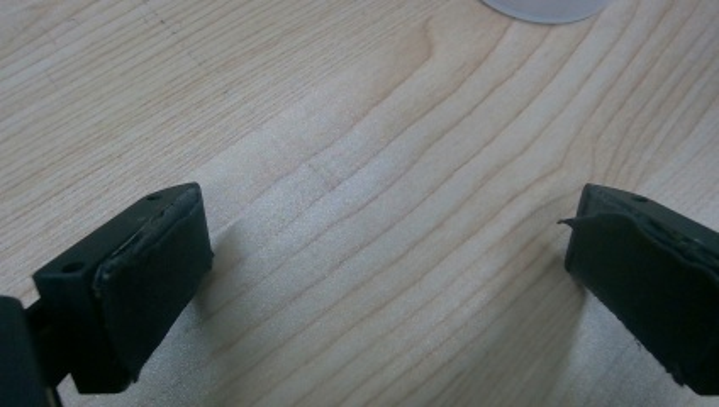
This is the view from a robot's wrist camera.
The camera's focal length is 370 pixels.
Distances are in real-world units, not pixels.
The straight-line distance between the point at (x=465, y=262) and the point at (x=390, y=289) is 21 millimetres.
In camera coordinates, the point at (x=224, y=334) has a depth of 89 millimetres.
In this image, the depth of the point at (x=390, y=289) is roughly 93 millimetres.
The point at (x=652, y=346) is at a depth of 66 millimetres.
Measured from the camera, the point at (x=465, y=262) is 96 millimetres away.
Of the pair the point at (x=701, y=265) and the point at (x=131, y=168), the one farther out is the point at (x=131, y=168).
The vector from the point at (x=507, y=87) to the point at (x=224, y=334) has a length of 109 millimetres.
